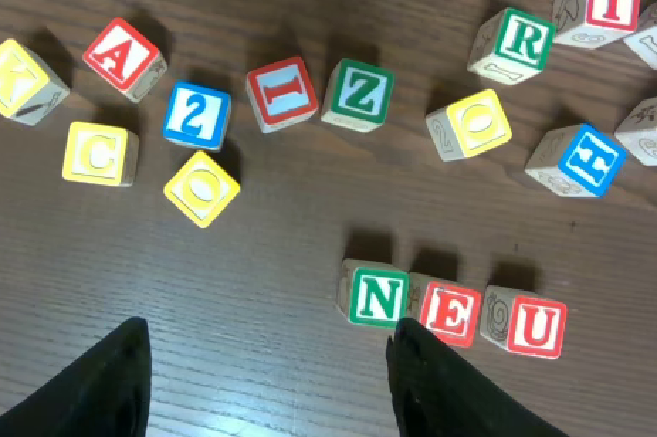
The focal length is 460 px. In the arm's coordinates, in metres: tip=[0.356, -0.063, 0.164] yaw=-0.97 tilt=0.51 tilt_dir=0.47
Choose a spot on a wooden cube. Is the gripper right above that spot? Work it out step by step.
Wooden cube: pixel (512, 44)
Spot straight below the gripper: (240, 256)
Gap right in the picture ≈ 0.144 m
Gap up in the picture ≈ 0.118 m
Picture right, in the arm's axes = (cos(yaw), sin(yaw)) = (cos(-0.97), sin(-0.97)) = (0.565, -0.825)
Picture up, in the arm's axes = (-sin(yaw), cos(yaw)) = (0.825, 0.565)
Move = gap right * picture right + gap up * picture up = 0.144 * (0.565, -0.825) + 0.118 * (0.825, 0.565) = (0.179, -0.052) m
Target = tip + move = (0.356, -0.063) + (0.179, -0.052) = (0.535, -0.115) m
Length of the move = sqrt(0.179^2 + (-0.052)^2) = 0.186 m
Lined up (within 0.02 m)? 0.186 >= 0.02, so no
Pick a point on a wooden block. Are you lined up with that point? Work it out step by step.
Wooden block: pixel (122, 54)
Spot straight below the gripper: (240, 256)
Gap right in the picture ≈ -0.064 m
Gap up in the picture ≈ 0.105 m
Picture right, in the arm's axes = (cos(yaw), sin(yaw)) = (cos(-0.97), sin(-0.97)) = (0.565, -0.825)
Picture up, in the arm's axes = (-sin(yaw), cos(yaw)) = (0.825, 0.565)
Move = gap right * picture right + gap up * picture up = -0.064 * (0.565, -0.825) + 0.105 * (0.825, 0.565) = (0.050, 0.112) m
Target = tip + move = (0.356, -0.063) + (0.050, 0.112) = (0.406, 0.049) m
Length of the move = sqrt(0.050^2 + 0.112^2) = 0.123 m
Lined up (within 0.02 m)? 0.123 >= 0.02, so no
